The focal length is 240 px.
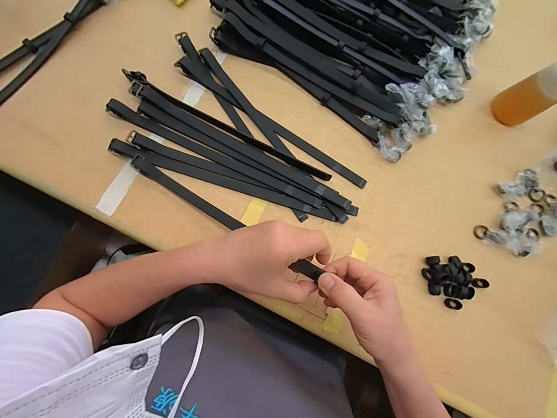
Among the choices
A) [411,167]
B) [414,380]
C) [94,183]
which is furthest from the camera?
[411,167]

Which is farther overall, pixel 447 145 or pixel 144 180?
pixel 447 145

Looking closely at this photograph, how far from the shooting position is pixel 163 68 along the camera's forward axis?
1.331ft

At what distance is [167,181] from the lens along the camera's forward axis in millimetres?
355

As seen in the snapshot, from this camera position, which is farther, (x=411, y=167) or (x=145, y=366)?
(x=411, y=167)

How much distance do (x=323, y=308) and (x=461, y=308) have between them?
21.1 centimetres

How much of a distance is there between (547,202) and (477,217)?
129 mm

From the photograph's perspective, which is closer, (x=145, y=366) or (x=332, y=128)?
(x=145, y=366)

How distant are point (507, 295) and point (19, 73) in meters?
0.84

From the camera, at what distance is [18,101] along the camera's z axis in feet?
1.20

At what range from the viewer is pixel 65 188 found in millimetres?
349

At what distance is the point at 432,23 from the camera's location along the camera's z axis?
17.32 inches

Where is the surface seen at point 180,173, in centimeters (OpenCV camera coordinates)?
(-15.0, -5.4, 36.4)

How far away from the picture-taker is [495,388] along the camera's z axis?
1.133ft

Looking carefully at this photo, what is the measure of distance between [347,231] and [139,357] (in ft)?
1.01

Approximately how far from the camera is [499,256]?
0.38 m

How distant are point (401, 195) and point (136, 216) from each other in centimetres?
42.1

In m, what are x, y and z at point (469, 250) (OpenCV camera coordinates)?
(0.308, 0.066, 0.381)

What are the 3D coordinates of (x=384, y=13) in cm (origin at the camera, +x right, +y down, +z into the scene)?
(19.1, -35.4, 42.9)

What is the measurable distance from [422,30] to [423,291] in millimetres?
459

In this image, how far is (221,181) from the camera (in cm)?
37.2

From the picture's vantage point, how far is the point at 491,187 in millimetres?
406

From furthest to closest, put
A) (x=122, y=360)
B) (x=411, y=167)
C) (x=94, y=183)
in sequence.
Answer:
(x=411, y=167)
(x=94, y=183)
(x=122, y=360)
